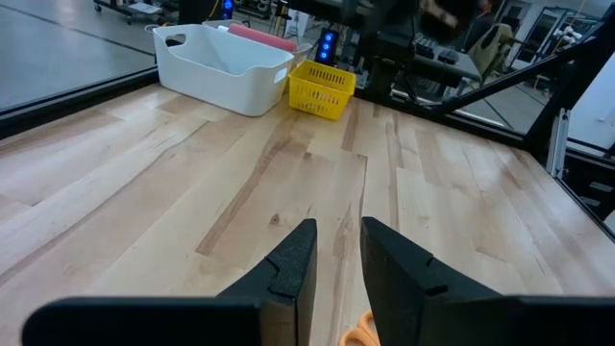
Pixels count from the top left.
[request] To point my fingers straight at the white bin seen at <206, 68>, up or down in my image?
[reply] Up.
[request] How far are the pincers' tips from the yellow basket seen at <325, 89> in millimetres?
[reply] 439 mm.
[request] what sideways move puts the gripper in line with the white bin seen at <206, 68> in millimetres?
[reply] 165 mm left.
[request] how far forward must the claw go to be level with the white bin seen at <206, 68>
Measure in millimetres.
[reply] 384 mm.
